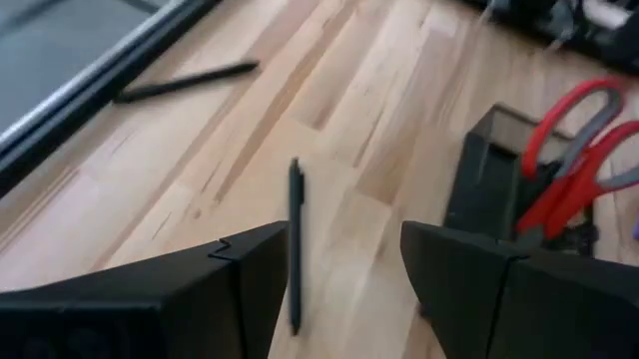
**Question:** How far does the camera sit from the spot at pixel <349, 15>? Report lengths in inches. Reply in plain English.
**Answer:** The estimated depth of the spot at pixel <349, 15> from the camera is 16 inches.

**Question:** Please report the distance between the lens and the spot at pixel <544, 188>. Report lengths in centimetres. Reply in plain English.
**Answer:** The spot at pixel <544, 188> has a depth from the camera of 21 centimetres.

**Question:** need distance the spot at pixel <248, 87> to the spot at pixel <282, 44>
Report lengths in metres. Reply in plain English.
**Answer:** The spot at pixel <248, 87> and the spot at pixel <282, 44> sit about 0.08 metres from each other.

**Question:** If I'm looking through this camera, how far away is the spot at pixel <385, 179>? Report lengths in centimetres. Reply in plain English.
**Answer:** From where the picture was taken, the spot at pixel <385, 179> is about 30 centimetres away.

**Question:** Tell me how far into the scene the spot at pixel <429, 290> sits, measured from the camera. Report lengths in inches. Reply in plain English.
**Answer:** The camera sees the spot at pixel <429, 290> at a depth of 4 inches.

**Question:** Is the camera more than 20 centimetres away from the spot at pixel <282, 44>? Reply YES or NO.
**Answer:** YES.

